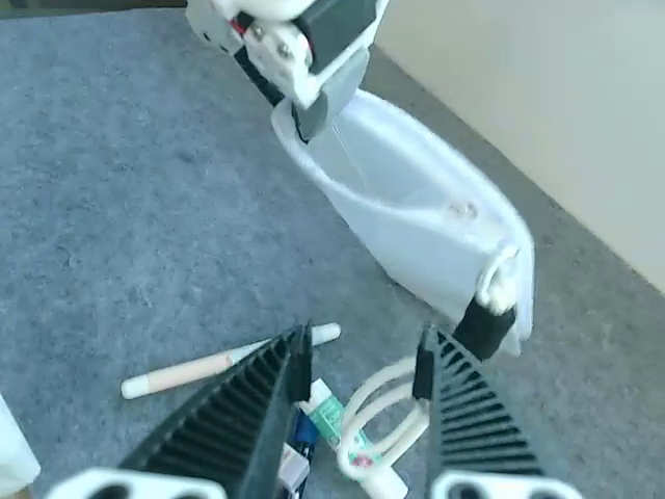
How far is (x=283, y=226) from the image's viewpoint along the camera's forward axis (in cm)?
39.8

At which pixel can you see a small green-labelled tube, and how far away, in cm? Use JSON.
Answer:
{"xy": [330, 415], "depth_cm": 26.9}

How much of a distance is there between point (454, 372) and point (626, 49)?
1.447 feet

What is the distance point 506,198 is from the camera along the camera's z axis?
1.639 ft

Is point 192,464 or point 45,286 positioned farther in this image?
point 45,286

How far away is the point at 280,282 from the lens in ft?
1.173

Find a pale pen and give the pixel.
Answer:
[223,362]

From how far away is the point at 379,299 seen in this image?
14.50 inches

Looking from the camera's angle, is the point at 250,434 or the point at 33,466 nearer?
the point at 250,434

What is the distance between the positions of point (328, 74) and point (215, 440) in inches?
4.85

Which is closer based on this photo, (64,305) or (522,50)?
(64,305)

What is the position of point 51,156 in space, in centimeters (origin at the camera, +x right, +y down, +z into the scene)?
(-24.3, -7.7, 38.9)

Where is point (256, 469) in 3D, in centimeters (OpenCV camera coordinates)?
(-1.6, 3.9, 8.4)

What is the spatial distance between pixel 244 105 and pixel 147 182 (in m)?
0.157

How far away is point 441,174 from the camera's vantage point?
0.194 metres

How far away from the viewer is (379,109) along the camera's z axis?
0.653 ft

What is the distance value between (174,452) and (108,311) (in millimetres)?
261

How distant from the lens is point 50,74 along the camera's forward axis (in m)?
0.459

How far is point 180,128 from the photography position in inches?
17.78
